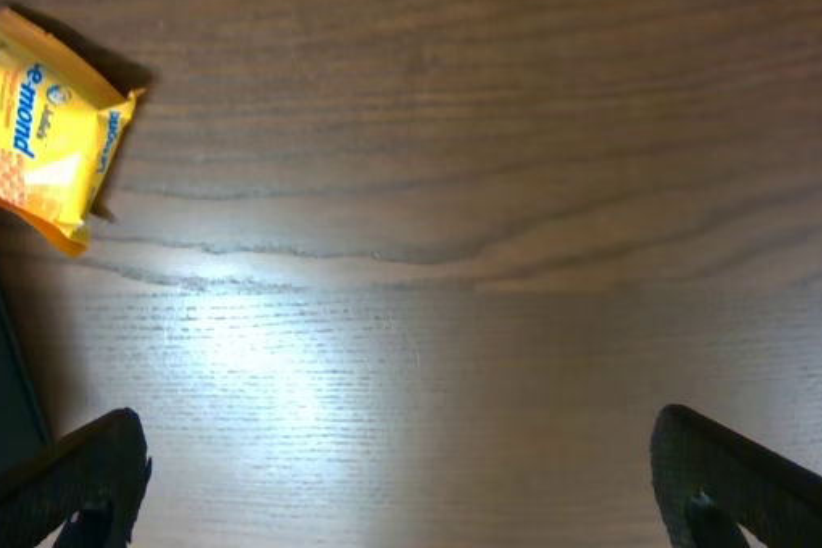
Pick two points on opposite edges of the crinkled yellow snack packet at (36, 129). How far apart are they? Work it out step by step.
Actual size ≈ 7.1 cm
Edge pixels: (9, 210), (65, 47)
Apparent size = √((65 − 9)² + (210 − 47)²) = 172 px
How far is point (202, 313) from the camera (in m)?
0.256
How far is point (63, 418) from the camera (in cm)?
28.3
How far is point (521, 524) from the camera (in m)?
0.298
